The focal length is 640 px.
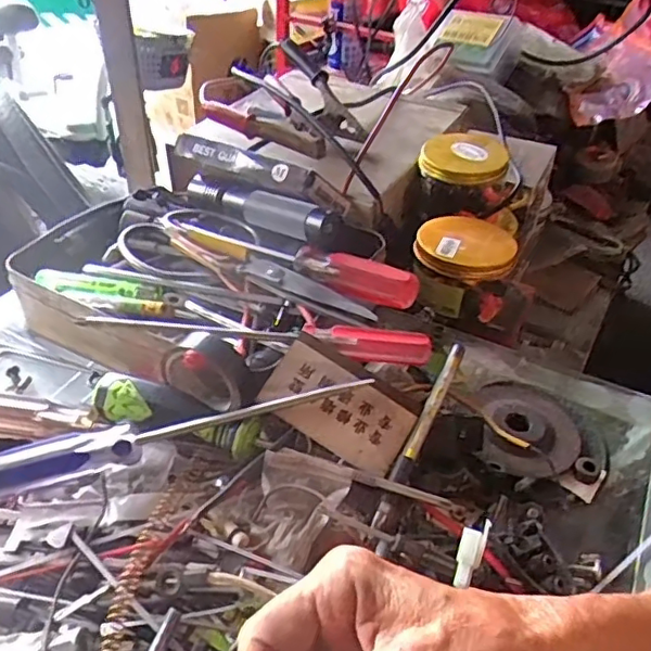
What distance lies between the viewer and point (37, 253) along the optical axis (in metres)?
0.500

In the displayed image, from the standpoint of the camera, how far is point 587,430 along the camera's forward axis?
0.456m

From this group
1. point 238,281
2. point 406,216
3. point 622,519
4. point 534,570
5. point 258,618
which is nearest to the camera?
point 258,618

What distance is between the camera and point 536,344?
70.6cm

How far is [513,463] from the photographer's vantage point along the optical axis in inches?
16.25

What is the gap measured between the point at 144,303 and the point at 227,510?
160mm

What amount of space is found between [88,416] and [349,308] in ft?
0.610

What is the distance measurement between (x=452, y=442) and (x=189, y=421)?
0.166 m

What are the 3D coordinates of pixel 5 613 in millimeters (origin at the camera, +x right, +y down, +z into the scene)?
(-161, 145, 320)

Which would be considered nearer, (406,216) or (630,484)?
(630,484)

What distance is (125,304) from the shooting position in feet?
1.463

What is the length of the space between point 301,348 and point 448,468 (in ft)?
0.398

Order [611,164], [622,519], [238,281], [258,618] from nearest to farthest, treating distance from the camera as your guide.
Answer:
[258,618] < [622,519] < [238,281] < [611,164]

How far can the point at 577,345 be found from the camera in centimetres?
71.8

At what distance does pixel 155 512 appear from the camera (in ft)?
1.195

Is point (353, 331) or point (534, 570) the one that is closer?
point (534, 570)

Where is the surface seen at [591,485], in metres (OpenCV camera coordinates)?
(0.172, 0.103, 0.411)

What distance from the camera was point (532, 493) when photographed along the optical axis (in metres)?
0.403

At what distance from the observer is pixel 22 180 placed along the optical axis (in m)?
2.168

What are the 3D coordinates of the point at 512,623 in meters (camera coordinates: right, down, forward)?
(0.069, 0.109, 0.233)

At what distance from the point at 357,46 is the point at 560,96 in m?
0.431

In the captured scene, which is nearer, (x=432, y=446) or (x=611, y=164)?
(x=432, y=446)

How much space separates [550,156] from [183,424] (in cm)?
54.0
